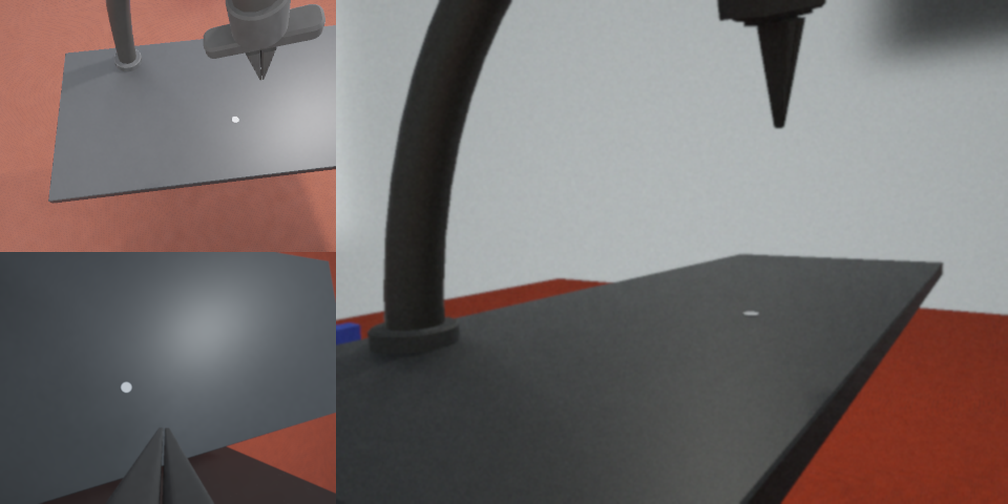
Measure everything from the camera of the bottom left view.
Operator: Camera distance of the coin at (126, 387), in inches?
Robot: 13.8 inches
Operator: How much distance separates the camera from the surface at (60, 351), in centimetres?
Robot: 31.8 centimetres
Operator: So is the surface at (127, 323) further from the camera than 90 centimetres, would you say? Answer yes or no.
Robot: no
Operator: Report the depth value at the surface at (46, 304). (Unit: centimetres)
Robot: 31.6 centimetres
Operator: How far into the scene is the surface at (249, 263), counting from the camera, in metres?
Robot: 0.490 metres
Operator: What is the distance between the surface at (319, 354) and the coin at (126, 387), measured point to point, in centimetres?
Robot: 60.0 centimetres
